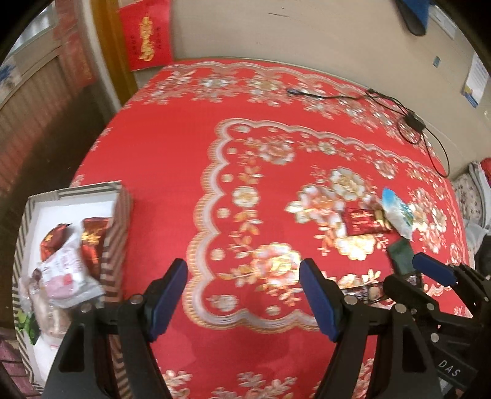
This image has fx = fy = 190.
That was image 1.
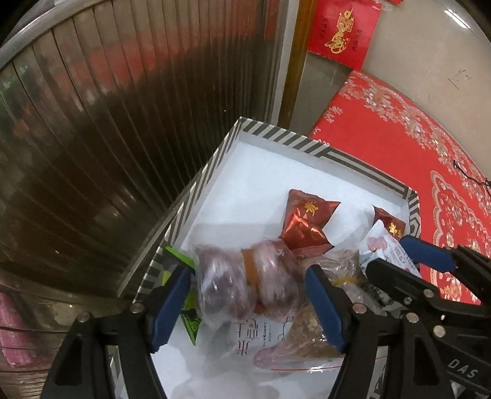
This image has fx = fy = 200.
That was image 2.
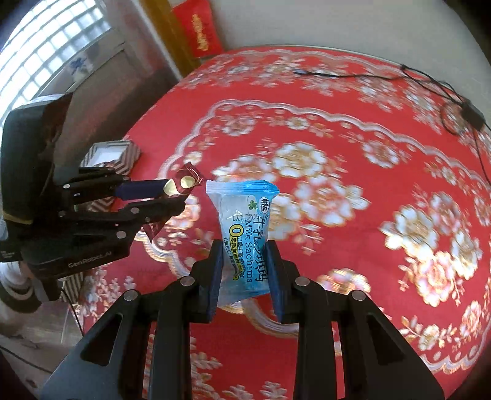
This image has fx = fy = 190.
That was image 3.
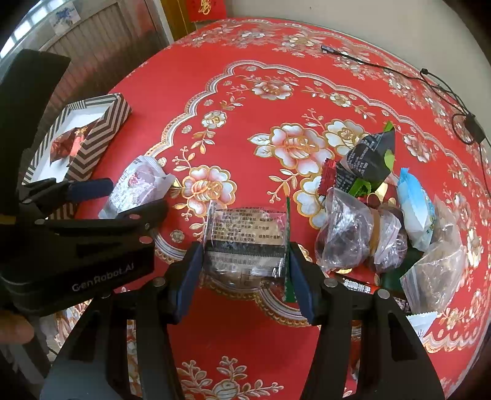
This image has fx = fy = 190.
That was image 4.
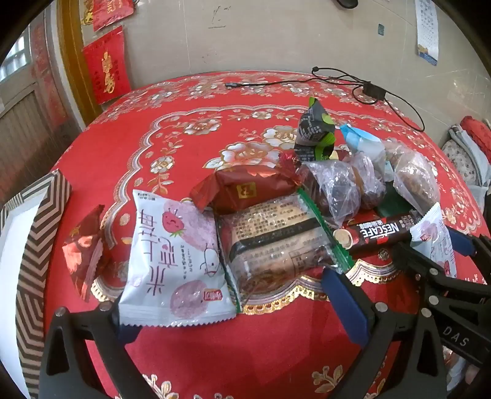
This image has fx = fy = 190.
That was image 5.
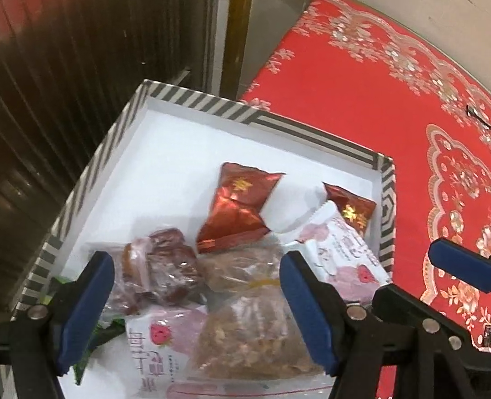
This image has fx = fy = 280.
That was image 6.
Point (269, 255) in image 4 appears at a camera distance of 0.10 m.
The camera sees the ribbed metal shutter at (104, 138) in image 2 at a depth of 0.18 m.
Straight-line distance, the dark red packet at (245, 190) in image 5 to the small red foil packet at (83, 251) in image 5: 0.11 m.
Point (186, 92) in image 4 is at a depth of 0.21 m.
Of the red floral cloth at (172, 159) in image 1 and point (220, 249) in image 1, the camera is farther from the red floral cloth at (172, 159) in image 1.
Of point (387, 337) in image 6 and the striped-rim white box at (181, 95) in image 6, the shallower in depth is point (387, 337) in image 6.
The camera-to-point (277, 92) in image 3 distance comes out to 0.28 m.
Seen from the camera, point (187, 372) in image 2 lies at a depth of 0.11 m.
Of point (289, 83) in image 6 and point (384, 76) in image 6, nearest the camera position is point (289, 83) in image 6.
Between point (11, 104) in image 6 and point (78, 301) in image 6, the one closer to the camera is point (78, 301) in image 6.
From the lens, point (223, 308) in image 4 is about 0.12 m away.
